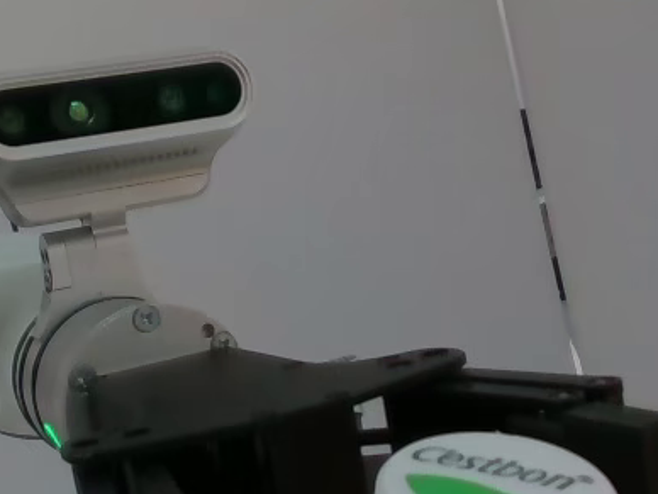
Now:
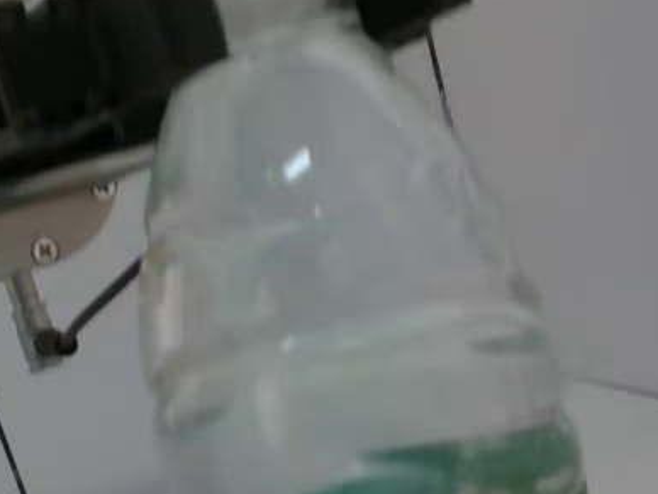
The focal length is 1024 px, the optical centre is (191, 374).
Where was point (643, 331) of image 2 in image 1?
out of view
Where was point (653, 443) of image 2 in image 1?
out of view
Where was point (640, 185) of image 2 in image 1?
out of view
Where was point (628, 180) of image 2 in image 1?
out of view
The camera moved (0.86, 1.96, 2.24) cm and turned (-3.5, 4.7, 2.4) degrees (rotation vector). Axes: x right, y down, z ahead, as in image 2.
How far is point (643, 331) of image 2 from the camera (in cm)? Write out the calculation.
In image 1: out of view, so can't triangulate
Depth: about 68.7 cm
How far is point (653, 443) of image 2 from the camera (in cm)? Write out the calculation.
In image 1: out of view, so can't triangulate
Depth: about 61.4 cm
